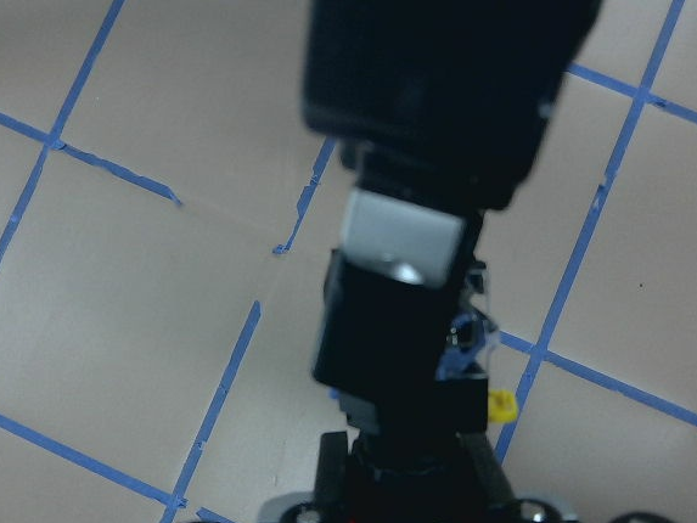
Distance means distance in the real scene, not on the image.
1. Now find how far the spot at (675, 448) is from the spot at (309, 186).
About 383 millimetres.
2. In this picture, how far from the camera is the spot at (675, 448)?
About 465 millimetres.
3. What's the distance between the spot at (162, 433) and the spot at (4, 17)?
About 418 millimetres.
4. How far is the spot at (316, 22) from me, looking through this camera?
About 106 millimetres.
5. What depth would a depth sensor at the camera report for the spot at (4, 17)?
About 540 millimetres.
